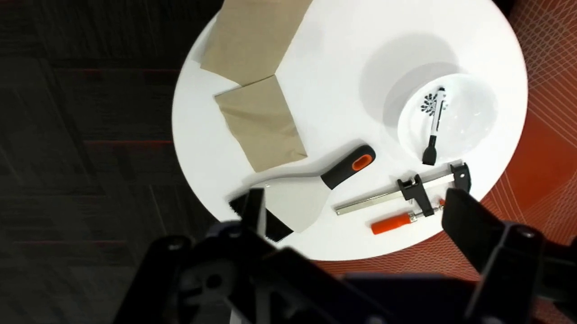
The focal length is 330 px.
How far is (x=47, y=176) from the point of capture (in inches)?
62.61

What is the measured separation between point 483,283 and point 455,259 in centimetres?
127.4

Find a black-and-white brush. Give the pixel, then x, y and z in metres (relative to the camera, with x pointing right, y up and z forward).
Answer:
[295,202], at (0.008, -0.074, 0.627)

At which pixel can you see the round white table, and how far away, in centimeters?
(337,104), 53.7 centimeters

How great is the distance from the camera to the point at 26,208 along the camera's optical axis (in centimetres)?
171.5

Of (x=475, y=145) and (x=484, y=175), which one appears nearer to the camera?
(x=475, y=145)

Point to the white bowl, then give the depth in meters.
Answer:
[473,115], 0.514 meters

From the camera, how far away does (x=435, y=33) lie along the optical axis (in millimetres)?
474

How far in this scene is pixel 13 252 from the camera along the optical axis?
1923 millimetres

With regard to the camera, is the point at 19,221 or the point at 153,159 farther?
the point at 19,221

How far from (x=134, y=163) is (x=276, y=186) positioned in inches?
45.59

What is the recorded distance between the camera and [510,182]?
1035 mm

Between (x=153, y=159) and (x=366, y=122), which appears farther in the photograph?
(x=153, y=159)

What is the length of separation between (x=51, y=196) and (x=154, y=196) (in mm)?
523

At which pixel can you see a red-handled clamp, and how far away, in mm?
[415,194], 616 mm

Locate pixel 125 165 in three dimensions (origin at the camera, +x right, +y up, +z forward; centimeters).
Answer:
(-77.5, -1.2, 154.6)

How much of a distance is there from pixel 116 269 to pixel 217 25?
1.997 m

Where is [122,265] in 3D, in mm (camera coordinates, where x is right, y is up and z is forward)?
(-1005, -611, 1977)

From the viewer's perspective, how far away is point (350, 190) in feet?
2.102

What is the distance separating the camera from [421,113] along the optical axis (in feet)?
1.764

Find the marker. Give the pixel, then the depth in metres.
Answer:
(436, 120), 0.509 metres

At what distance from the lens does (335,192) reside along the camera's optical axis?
2.113 feet
